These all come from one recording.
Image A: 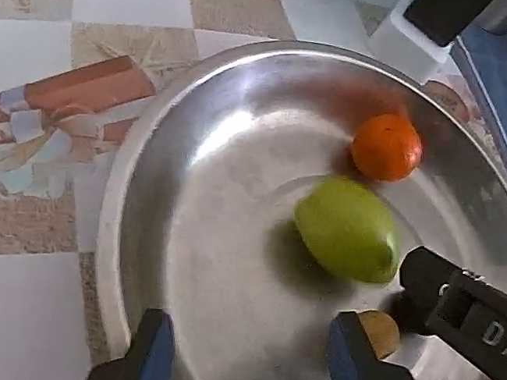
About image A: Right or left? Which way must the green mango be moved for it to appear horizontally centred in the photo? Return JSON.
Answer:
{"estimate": "left"}
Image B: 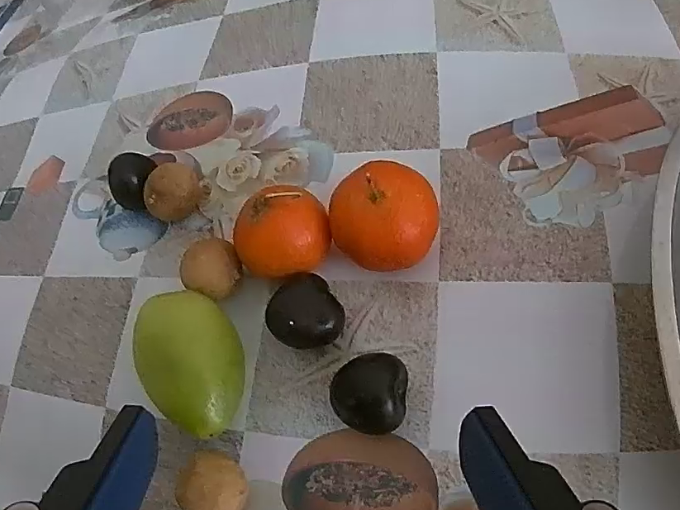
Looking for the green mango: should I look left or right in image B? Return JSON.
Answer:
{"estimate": "left"}
